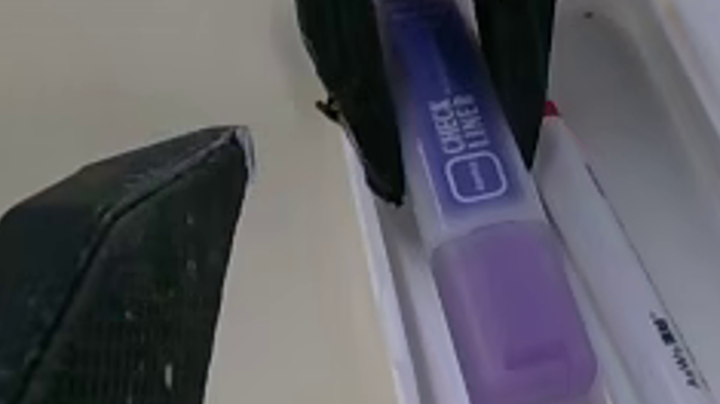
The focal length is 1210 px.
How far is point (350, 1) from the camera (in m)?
0.270
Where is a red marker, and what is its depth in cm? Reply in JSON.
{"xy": [669, 381], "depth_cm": 25.3}
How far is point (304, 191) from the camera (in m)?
0.291
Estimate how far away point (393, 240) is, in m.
0.279
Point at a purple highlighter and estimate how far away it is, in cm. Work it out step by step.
Position in the image: (525, 356)
Edge pixels: (414, 216), (529, 182)
Apparent span = √((529 - 414)² + (216 - 182)²) = 120 px
Actual span ≈ 2.6 cm
Depth = focal length · actual span / apparent span = 1210 · 2.6 / 120 = 26.2 cm
